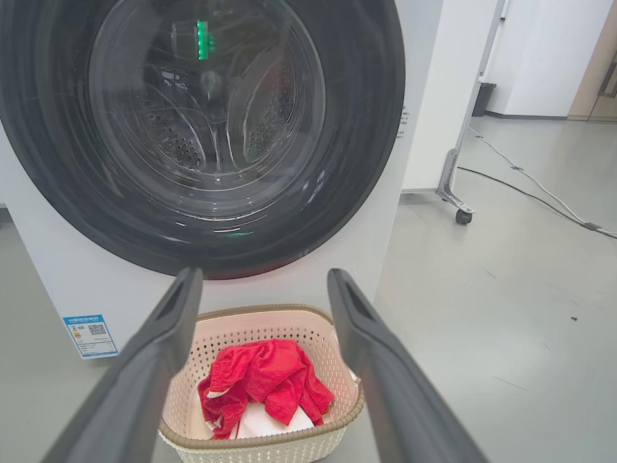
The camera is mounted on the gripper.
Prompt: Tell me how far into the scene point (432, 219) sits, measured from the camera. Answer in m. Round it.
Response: 1.2 meters from the camera.

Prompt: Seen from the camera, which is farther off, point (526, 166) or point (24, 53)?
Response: The farther one is point (526, 166).

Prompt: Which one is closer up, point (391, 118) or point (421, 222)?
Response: Looks like point (391, 118).

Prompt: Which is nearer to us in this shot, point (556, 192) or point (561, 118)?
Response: It's point (556, 192).

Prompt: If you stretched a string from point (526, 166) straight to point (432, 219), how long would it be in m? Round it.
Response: I get 1.1 meters.

